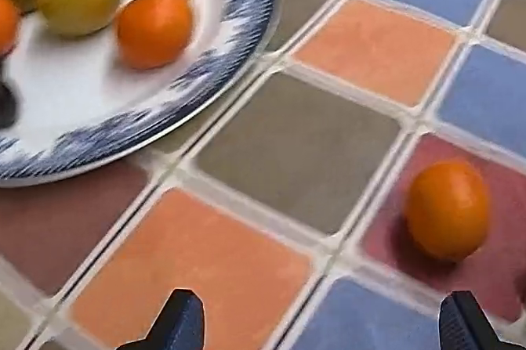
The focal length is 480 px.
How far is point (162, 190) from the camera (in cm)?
18.2
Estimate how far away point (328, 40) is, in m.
0.236
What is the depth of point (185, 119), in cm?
18.5
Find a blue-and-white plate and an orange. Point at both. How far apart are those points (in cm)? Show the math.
Blue-and-white plate: at (85, 110), depth ≈ 20.1 cm
Orange: at (446, 201), depth ≈ 15.6 cm
Difference across the image ≈ 15.5 cm
Depth difference = 20.1 - 15.6 = 4.5 cm
Straight-line distance = √(difference across the image² + depth difference²) = √(15.5² + 4.5²) = 16.1 cm
